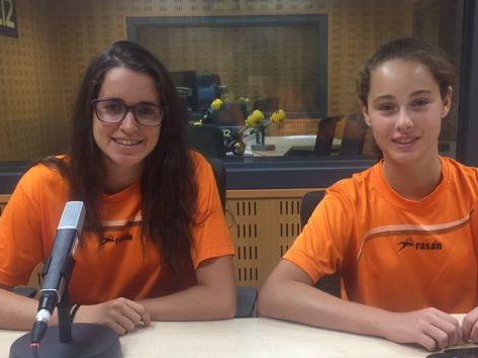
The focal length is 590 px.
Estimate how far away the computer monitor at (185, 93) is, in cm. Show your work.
Endpoints: (187, 70), (189, 110)
True size ≈ 25.9 cm
Apparent size = sqrt((189 - 187)^2 + (110 - 70)^2) = 40 px
Depth = focal length * true size / apparent size = 590 * 25.9 / 40 = 382.0 cm
